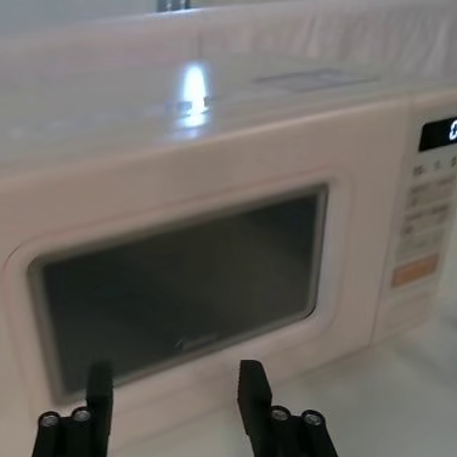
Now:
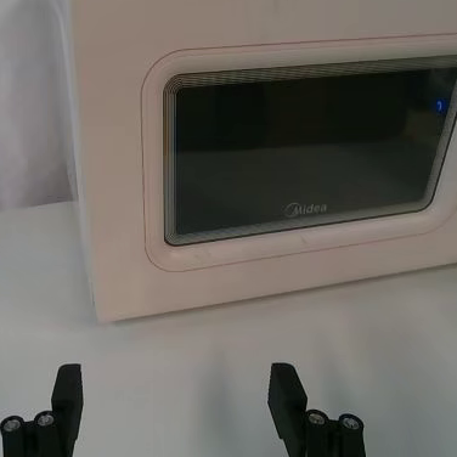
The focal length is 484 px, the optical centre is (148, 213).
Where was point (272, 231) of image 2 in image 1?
[166, 368]
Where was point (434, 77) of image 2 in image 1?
[296, 207]
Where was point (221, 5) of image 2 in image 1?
[74, 188]
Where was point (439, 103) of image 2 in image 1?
[305, 227]
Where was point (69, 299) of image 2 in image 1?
out of view
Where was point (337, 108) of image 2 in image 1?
[209, 251]
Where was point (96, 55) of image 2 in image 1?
out of view
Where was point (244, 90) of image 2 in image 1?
[113, 254]
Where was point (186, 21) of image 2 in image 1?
[39, 208]
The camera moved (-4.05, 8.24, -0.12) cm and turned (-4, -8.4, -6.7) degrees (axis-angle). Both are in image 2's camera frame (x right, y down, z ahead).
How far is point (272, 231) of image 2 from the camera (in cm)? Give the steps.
Same point in image 1: (166, 368)
Lens distortion: small
With the camera's turn undone = (166, 368) rotated by (4, 8.4, 6.7) degrees = (220, 338)
Shift in y = 338 - 231 = 107 px
Pixels from centre = 338 - 213 = 125 px
Depth = (focal length * move down - pixels from centre * move ahead) / shift = (484 * 8.24 - 125 * (-0.12)) / 107 = (3988.16 - (-15)) / 107 = 4003.16 / 107 = 37.4 cm
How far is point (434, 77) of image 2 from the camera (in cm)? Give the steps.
Same point in image 1: (296, 207)
Lens distortion: small
With the camera's turn undone = (296, 207) rotated by (4, 8.4, 6.7) degrees = (380, 195)
Shift in y = 195 - 77 = 118 px
Pixels from centre = 195 - 213 = -18 px
Depth = (focal length * move down - pixels from centre * move ahead) / shift = (484 * 8.24 - (-18) * (-0.12)) / 118 = (3988.16 - 2.16) / 118 = 3986 / 118 = 33.8 cm
